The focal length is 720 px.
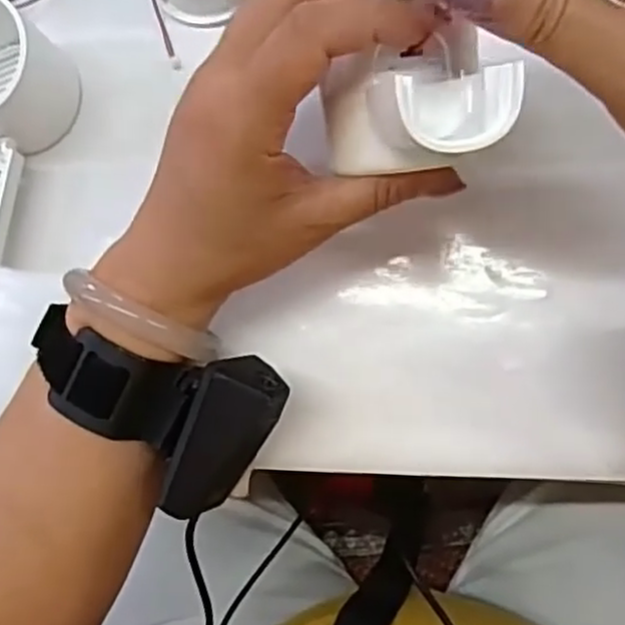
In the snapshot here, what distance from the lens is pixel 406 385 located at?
319 millimetres

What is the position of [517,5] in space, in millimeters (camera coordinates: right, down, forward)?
(53, -80, 190)

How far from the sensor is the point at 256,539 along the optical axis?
1.736 ft

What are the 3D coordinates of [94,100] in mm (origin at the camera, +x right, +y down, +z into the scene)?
(-109, -105, 359)

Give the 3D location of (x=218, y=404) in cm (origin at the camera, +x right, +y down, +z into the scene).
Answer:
(-3.7, 3.6, 27.8)

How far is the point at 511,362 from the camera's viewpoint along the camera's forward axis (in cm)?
31.8

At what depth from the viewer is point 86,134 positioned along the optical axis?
360 millimetres

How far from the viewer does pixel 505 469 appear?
0.32m

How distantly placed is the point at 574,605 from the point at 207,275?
1.084 ft

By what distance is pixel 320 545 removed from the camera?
1.828 feet

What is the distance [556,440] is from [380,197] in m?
0.14

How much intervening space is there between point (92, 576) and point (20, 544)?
1.39 inches

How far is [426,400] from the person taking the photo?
318 millimetres

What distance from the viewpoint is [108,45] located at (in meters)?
0.36

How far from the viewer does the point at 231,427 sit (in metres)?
0.28

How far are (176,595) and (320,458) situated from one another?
0.809ft
